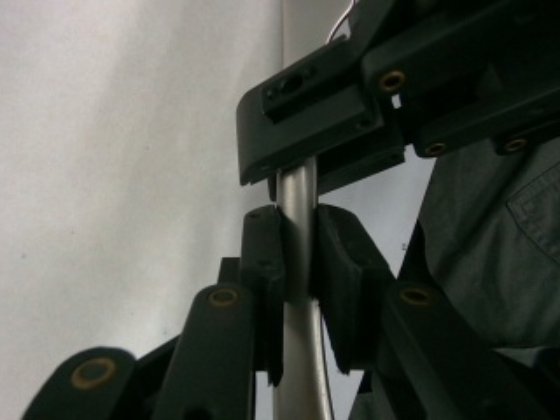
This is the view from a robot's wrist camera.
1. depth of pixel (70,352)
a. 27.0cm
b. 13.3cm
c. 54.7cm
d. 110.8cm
b
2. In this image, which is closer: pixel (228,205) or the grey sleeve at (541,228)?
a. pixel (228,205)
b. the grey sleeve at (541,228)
a
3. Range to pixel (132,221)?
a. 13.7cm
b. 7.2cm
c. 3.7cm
a
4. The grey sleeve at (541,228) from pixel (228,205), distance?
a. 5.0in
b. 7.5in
b
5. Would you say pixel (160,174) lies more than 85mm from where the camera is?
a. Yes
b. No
a
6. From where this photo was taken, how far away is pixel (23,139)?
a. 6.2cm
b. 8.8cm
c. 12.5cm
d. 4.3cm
c
